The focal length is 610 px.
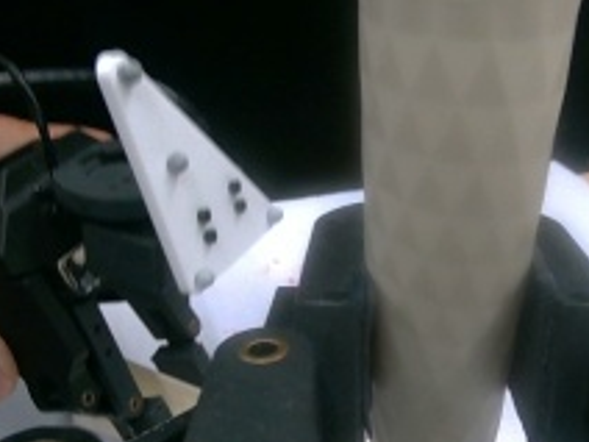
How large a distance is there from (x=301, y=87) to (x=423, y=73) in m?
1.043

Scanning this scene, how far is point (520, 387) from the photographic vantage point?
0.274ft

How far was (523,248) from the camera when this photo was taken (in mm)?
77

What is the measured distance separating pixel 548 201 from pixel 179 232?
1.313 ft

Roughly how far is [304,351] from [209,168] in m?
0.125

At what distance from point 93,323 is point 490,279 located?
0.563 ft

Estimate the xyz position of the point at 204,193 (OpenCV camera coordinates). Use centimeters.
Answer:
(-2.6, -0.8, 18.8)

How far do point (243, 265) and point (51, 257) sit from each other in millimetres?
194

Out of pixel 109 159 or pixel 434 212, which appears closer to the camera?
pixel 434 212

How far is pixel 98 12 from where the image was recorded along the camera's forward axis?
0.961 meters

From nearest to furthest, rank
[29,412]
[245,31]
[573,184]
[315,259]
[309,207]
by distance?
1. [315,259]
2. [29,412]
3. [309,207]
4. [573,184]
5. [245,31]

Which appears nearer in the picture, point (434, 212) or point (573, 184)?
point (434, 212)

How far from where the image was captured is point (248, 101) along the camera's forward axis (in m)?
1.078

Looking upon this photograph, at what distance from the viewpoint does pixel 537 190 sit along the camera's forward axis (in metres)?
0.074

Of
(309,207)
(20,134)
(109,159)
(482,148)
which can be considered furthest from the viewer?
(309,207)

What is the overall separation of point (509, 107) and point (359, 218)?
4.2 centimetres

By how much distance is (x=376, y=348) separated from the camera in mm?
90

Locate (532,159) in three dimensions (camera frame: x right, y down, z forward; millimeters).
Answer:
(29, -7, 70)

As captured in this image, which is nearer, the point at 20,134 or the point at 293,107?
the point at 20,134

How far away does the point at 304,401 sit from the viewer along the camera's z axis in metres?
0.063

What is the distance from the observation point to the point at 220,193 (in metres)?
0.196

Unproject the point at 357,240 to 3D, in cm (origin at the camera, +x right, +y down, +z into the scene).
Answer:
(1.0, 0.3, 9.4)

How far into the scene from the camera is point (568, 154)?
1.479 m
